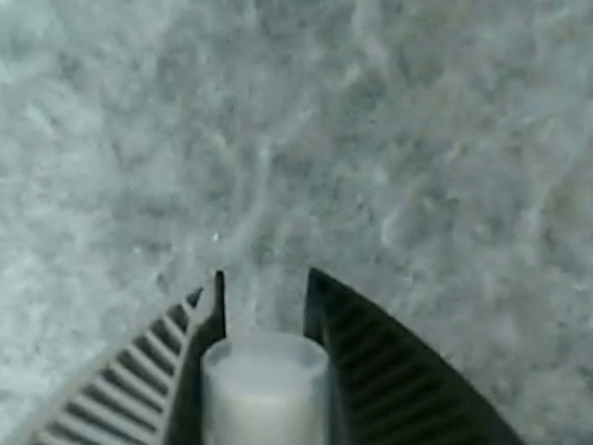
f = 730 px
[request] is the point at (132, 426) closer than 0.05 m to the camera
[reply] No.
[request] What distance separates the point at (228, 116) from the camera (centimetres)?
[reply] 12.4 cm.
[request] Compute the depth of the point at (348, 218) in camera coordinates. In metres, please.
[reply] 0.129 m.
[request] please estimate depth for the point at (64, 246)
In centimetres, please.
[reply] 13.0 cm.
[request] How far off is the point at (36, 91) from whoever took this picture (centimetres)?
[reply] 12.3 cm.
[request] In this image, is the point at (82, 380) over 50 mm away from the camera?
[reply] Yes.
